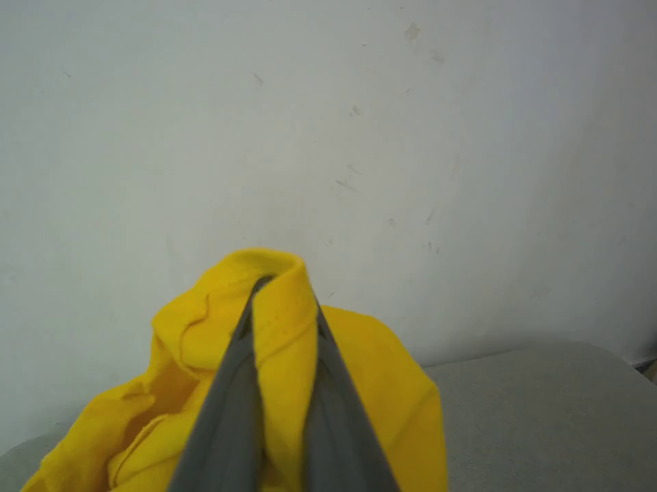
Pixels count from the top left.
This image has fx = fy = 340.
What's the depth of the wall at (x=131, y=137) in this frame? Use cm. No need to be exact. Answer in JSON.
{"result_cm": 36}
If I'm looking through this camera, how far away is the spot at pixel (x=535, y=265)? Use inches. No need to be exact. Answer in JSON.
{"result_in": 27}
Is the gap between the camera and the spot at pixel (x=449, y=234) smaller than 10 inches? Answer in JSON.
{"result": false}
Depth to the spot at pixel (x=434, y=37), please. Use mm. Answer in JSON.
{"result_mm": 407}
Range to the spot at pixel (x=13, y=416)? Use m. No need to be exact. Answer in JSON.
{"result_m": 0.54}
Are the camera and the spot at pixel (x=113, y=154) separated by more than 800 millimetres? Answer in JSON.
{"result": false}
